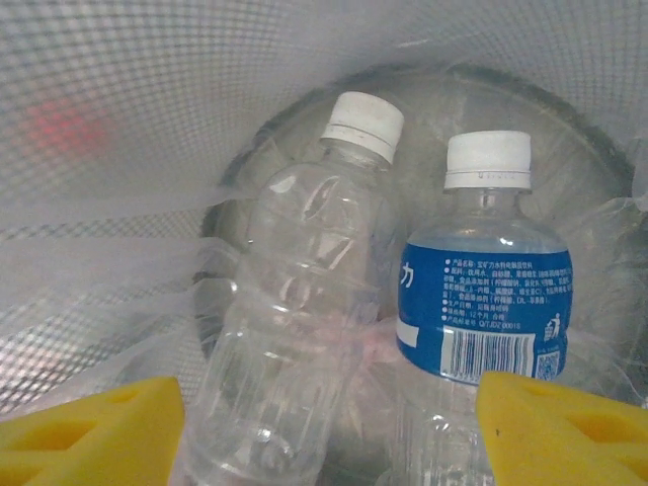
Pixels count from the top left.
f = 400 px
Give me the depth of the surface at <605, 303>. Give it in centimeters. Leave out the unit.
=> 18.2
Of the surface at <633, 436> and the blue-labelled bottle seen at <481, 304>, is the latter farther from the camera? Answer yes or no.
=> Yes
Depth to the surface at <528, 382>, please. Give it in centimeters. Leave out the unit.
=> 8.2
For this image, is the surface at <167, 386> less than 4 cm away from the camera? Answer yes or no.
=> No
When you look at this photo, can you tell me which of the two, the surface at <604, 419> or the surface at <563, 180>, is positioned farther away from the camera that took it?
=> surface at <563, 180>
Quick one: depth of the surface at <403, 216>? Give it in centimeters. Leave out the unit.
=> 18.9
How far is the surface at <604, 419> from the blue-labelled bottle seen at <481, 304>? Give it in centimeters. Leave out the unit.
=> 6.4
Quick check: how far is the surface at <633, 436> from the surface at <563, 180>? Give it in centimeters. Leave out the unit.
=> 13.8
